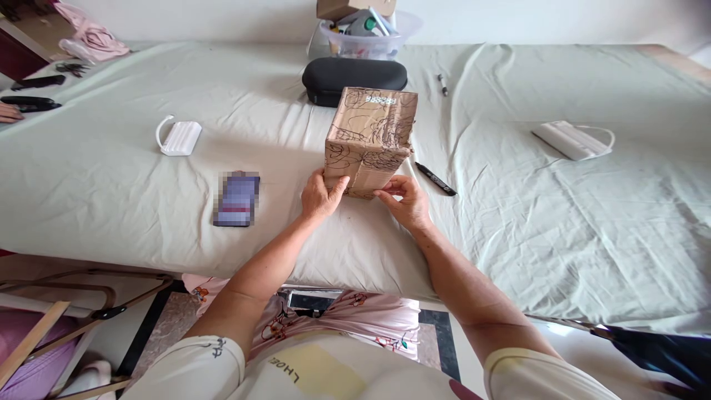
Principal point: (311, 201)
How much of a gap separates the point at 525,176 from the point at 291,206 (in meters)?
0.557

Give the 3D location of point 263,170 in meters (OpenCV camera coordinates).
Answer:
(-0.120, -0.104, 0.442)

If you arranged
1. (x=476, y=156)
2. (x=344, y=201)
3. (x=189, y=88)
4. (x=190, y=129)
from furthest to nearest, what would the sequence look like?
(x=189, y=88) > (x=190, y=129) > (x=476, y=156) > (x=344, y=201)

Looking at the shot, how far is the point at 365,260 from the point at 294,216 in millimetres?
183

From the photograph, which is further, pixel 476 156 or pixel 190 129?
pixel 190 129

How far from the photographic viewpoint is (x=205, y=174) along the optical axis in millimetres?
444

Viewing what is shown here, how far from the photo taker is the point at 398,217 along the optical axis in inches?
12.54

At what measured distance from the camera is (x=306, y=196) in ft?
1.132

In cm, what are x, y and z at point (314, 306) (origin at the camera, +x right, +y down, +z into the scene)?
(1.3, 58.4, 73.7)

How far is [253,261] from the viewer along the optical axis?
0.296 meters

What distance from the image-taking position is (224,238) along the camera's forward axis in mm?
365

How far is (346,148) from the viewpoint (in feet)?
0.751

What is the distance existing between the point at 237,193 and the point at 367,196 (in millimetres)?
308

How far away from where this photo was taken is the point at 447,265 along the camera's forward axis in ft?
0.927

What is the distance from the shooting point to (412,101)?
0.245 metres

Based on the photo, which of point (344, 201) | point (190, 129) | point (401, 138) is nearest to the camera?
point (401, 138)

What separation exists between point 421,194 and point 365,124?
7.08 inches

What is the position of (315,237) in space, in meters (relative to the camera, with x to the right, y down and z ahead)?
(0.008, 0.099, 0.362)

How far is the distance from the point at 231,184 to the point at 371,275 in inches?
16.14

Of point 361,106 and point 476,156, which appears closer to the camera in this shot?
point 361,106

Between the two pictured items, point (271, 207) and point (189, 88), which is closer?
point (271, 207)

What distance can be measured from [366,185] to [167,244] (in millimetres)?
439

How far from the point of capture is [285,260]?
303 millimetres
